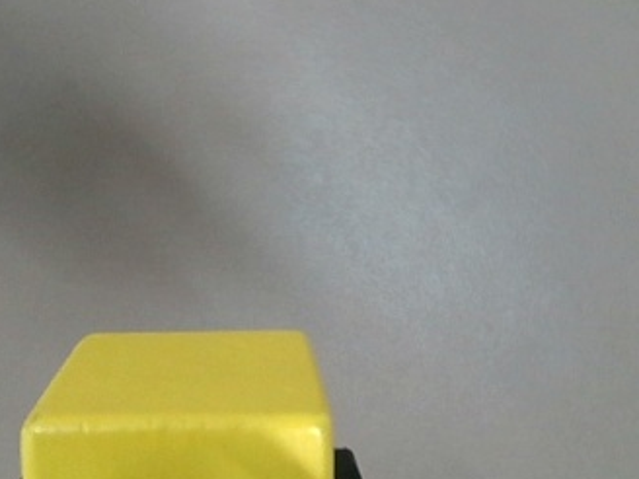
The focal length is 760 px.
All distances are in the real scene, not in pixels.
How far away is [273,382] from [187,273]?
20.2cm

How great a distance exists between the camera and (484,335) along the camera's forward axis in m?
0.35

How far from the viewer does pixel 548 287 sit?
351 mm

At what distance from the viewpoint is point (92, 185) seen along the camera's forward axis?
1.060ft

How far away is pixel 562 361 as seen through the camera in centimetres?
35.7

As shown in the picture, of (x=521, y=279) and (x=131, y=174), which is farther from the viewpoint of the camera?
(x=521, y=279)

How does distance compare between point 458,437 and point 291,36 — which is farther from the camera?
point 458,437

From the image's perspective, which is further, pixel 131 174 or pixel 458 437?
pixel 458 437

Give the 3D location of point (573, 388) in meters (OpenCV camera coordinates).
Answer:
(0.115, 0.068, 0.359)

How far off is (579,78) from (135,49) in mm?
193

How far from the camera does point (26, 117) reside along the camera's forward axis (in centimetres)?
31.5

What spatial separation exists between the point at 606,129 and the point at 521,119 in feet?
0.12

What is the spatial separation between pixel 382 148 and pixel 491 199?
0.05m

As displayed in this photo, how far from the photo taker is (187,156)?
12.81 inches

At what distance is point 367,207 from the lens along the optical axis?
33.7 centimetres

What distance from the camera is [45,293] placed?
12.91 inches

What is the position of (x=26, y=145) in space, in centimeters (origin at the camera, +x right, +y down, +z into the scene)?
(-12.8, -4.1, 31.7)

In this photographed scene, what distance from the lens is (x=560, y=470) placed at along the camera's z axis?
0.36m

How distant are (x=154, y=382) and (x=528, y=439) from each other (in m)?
0.27

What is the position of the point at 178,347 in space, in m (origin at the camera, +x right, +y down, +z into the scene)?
(-0.029, 0.022, 0.155)

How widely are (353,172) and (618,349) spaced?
5.76 inches
